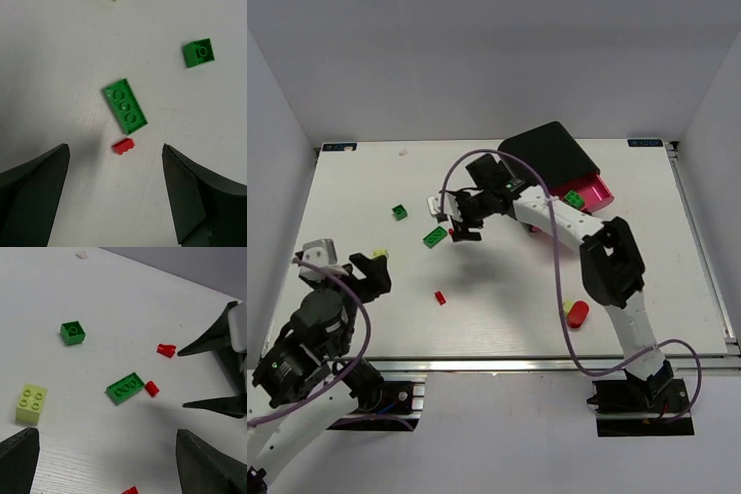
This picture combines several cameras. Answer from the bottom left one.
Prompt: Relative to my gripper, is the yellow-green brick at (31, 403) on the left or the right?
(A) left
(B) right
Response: A

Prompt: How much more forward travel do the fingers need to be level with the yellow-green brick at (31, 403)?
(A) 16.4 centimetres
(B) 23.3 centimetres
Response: A

